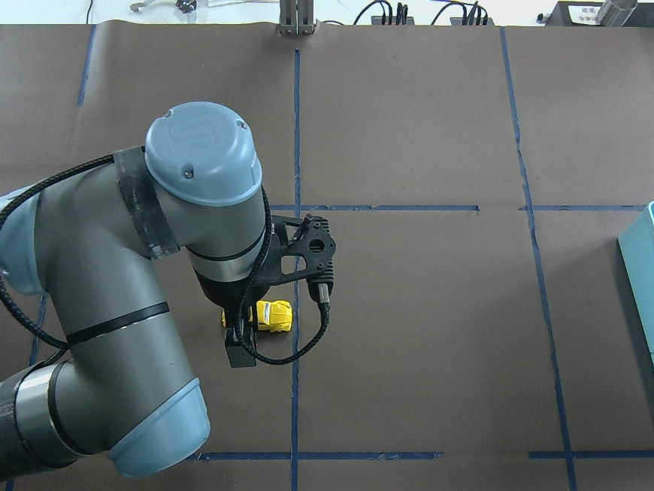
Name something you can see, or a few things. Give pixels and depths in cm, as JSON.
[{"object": "aluminium frame post", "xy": [295, 16], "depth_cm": 99.1}]
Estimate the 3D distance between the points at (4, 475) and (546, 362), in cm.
72.2
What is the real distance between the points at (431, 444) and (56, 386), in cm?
55.7
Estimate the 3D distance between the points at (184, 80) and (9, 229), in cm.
71.6
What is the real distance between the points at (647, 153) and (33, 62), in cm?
114.8
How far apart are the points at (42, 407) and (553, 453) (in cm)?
68.8
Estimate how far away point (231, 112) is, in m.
0.373
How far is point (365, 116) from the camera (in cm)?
97.1
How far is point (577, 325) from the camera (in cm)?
82.7
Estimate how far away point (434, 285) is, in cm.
85.2
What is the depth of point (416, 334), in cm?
82.1
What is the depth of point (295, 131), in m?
0.951
